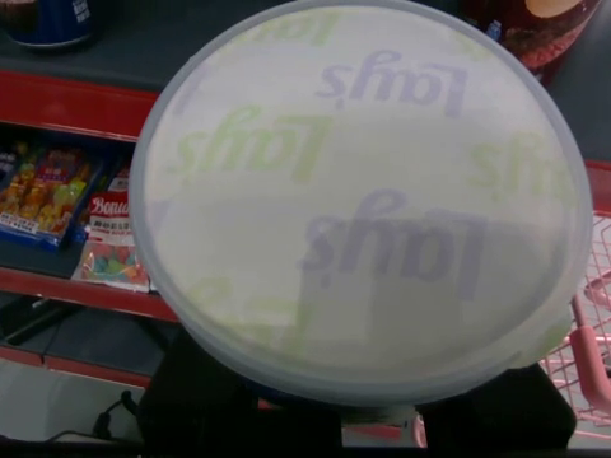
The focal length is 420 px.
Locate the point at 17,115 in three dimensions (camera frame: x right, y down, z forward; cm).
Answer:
(-22.7, -9.0, 32.2)

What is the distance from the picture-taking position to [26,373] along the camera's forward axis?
1055mm

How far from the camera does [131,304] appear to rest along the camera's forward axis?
2.218 ft

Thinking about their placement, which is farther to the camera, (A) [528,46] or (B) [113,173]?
(B) [113,173]

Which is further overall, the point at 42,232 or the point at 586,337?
the point at 42,232

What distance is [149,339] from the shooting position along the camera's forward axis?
100.2cm

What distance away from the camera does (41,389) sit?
1041 millimetres

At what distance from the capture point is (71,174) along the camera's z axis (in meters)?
0.726

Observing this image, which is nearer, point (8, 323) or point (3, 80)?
point (3, 80)

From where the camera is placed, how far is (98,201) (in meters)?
0.698

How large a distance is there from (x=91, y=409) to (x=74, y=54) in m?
0.988

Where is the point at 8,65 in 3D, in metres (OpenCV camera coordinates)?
(-0.228, -0.125, 0.313)

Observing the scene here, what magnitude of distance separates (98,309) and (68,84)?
33.70 inches

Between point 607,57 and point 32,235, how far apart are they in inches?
30.77

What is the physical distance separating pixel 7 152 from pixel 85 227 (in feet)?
0.784

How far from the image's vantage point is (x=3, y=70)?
31.0 cm

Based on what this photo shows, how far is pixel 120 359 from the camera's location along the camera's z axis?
0.980m

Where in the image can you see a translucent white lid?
(362, 205)
